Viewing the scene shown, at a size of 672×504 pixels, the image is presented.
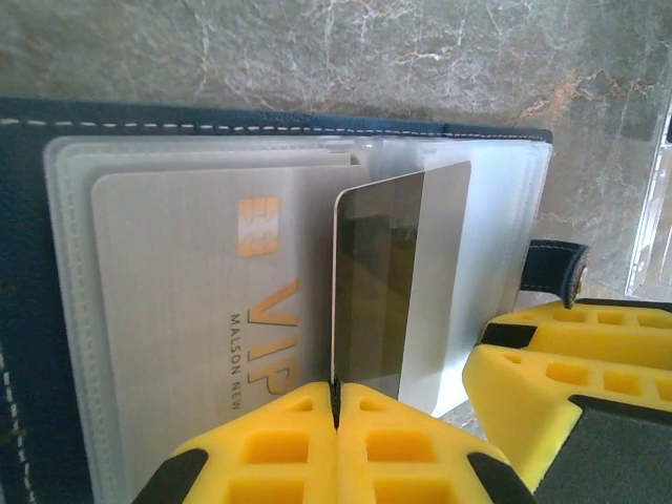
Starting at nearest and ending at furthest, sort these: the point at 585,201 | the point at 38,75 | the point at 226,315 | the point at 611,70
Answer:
1. the point at 38,75
2. the point at 226,315
3. the point at 611,70
4. the point at 585,201

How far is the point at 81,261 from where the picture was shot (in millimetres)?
64

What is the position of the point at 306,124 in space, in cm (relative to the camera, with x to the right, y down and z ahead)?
(-0.5, -2.7, 8.7)

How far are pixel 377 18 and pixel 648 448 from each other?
112 mm

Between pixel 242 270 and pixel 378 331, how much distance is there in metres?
0.042

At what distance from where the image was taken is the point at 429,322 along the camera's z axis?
12.3 centimetres

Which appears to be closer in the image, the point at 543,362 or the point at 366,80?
the point at 366,80

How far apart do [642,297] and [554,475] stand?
23.7 centimetres

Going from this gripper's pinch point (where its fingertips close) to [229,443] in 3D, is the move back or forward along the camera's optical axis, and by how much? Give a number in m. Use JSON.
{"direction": "back", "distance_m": 0.028}

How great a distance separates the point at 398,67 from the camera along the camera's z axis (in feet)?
0.323

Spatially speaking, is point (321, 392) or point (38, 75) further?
point (321, 392)

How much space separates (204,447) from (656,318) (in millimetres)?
146

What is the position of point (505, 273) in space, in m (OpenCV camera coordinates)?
(0.063, 0.007, 0.148)

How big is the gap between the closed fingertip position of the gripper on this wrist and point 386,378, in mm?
25

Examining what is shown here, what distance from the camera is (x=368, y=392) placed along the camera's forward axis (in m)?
0.085

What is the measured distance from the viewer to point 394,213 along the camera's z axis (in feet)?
0.321

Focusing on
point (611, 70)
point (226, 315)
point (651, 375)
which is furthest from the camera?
point (611, 70)

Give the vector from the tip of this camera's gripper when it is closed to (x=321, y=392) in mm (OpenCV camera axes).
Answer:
(-3, -6, -9)

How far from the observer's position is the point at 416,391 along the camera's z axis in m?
0.129

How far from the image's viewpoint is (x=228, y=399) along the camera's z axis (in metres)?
0.086

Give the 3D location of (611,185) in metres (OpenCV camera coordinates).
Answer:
(0.138, -0.033, 0.201)

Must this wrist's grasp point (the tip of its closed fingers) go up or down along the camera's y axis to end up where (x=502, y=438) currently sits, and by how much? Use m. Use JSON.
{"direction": "down", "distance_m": 0.018}

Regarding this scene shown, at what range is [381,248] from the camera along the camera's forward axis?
9.8 cm

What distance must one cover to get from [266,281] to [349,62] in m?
0.051

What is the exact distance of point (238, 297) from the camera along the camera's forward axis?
0.081 m

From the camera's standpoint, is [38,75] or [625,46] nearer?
[38,75]
